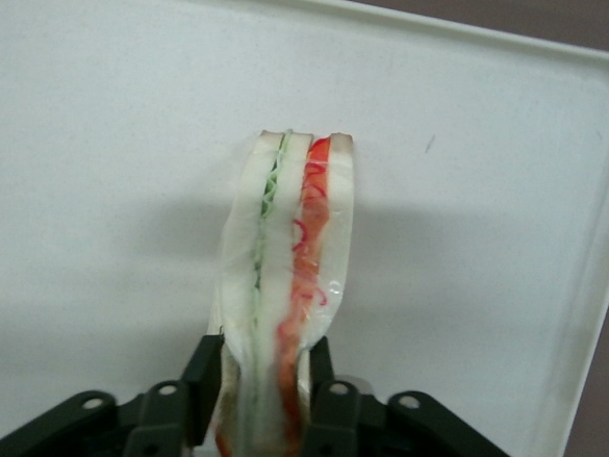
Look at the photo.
Depth estimate for the surface at (x=160, y=163), please. A rough figure will do. Reply in plain English.
Answer: The camera sees the surface at (x=160, y=163) at a depth of 19 centimeters.
What depth does the camera see the surface at (x=242, y=386) at? A rough figure will do. Reply in plain English.
Answer: The surface at (x=242, y=386) appears at a camera distance of 14 centimeters.
Could you estimate how far the surface at (x=534, y=310) is from the camera? A rough figure will do. Reply in plain English.
Answer: The distance between the lens and the surface at (x=534, y=310) is 23 centimeters.
Who is nearer to the camera, the surface at (x=519, y=403) or the surface at (x=160, y=91)? Reply in plain English.
Answer: Comparing how far the surface at (x=519, y=403) and the surface at (x=160, y=91) are from the camera, the nearer is the surface at (x=160, y=91).
What's the distance from my viewpoint to the surface at (x=10, y=388)? A rough figure will do. Reply in plain English.
Answer: From the viewpoint of this photo, the surface at (x=10, y=388) is 20 centimeters away.
